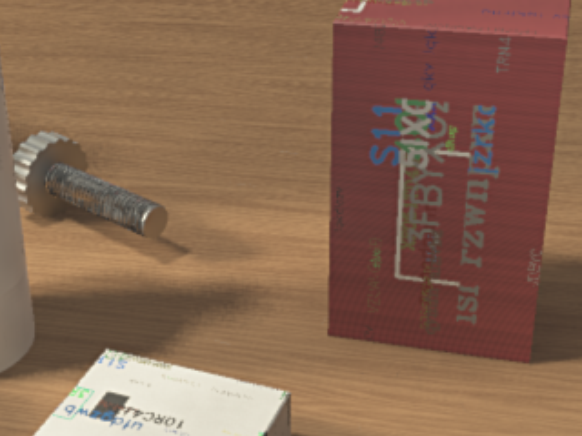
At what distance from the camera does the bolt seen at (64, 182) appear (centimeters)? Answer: 65.5
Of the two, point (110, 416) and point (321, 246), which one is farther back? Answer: point (321, 246)
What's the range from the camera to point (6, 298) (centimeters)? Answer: 53.9
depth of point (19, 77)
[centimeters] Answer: 86.7
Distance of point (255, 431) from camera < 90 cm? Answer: Yes
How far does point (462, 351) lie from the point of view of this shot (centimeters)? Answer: 56.4
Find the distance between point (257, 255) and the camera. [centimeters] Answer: 64.4
